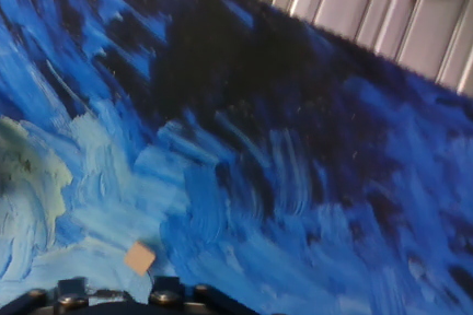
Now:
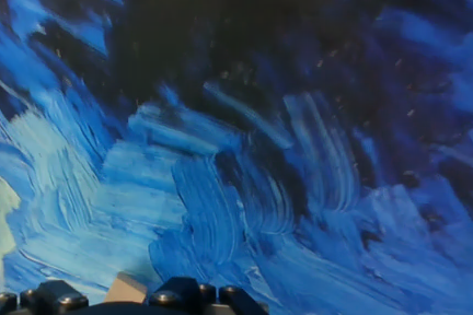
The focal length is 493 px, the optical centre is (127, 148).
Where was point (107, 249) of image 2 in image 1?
[130, 221]
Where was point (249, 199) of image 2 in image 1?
[234, 200]
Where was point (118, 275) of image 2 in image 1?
[135, 242]
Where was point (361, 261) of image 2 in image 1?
[304, 254]
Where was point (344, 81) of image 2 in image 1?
[313, 126]
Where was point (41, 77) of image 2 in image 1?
[99, 89]
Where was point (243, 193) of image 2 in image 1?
[231, 195]
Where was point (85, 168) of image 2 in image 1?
[122, 162]
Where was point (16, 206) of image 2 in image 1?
[69, 182]
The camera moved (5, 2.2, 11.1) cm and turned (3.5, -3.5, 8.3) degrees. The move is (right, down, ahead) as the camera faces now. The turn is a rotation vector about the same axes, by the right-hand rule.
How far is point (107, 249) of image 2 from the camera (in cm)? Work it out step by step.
Match in image 1: (130, 221)
Lens distortion: small
Without the rotation = (130, 221) rotated by (-3.5, 3.5, -8.3) degrees = (173, 249)
Parallax in x = 173 − 107 = 66 px
Pixels from centre = 173 − 127 = 46 px
Depth = (focal length × move right − pixels from centre × move ahead) / parallax = (493 × 5 − 46 × 11.1) / 66 = (2465 − 510.6) / 66 = 1954.4 / 66 = 29.6 cm
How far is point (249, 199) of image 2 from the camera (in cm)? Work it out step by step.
Match in image 1: (234, 200)
Lens distortion: small
Without the rotation = (234, 200) rotated by (-3.5, 3.5, -8.3) degrees = (276, 213)
Parallax in x = 276 − 249 = 27 px
Pixels from centre = 276 − 127 = 149 px
Depth = (focal length × move right − pixels from centre × move ahead) / parallax = (493 × 5 − 149 × 11.1) / 27 = (2465 − 1653.9) / 27 = 811.1 / 27 = 30.0 cm
